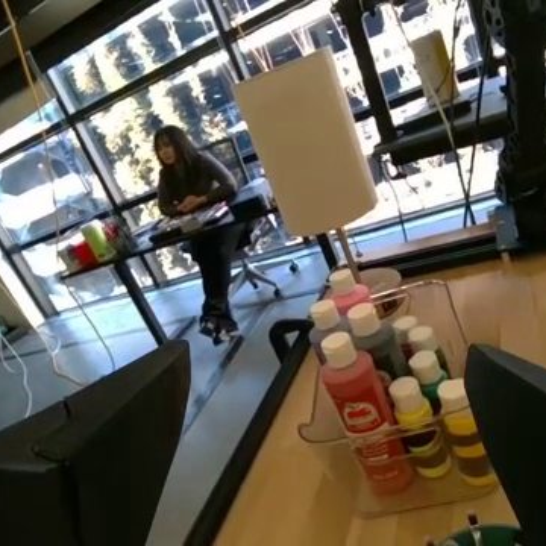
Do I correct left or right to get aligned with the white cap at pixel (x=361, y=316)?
right

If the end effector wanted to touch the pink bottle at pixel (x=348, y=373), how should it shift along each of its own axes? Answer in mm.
49 millimeters to the right, 174 millimeters down and 285 millimeters forward

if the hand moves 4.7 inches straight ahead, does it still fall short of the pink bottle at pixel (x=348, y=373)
yes

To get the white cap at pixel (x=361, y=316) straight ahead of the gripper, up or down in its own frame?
down

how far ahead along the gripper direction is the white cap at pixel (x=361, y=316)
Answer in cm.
33 centimeters

